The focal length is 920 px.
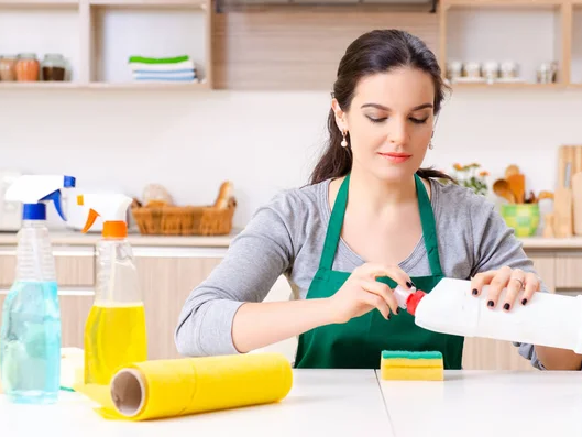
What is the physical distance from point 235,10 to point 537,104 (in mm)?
1469

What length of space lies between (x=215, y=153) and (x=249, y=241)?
2453 millimetres

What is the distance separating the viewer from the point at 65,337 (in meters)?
3.74

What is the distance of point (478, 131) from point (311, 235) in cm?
250

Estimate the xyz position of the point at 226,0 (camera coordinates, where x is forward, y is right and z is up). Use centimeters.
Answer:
(414, -29, 98)

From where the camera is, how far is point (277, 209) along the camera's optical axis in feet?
6.59

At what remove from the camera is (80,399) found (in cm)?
131

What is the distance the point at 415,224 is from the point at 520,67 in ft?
8.18

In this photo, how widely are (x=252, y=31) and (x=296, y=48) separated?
0.22m

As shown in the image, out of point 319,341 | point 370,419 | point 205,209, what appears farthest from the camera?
point 205,209

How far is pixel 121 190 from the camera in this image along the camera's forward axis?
14.2ft

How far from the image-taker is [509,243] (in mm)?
2035

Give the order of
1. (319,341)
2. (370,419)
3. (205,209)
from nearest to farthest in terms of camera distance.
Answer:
(370,419), (319,341), (205,209)

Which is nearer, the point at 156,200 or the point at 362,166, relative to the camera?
the point at 362,166

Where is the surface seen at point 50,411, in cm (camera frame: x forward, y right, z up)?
(123, -32, -26)

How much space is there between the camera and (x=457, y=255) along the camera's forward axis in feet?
6.48

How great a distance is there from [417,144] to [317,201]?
1.02 feet

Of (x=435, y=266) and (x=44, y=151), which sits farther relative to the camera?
(x=44, y=151)

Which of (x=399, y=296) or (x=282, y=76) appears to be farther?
(x=282, y=76)

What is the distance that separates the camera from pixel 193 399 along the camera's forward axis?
119 centimetres

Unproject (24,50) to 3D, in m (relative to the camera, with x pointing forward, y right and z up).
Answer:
(4.29, -1.24, 0.78)

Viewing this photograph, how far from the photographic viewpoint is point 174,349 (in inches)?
149

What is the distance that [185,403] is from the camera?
46.4 inches
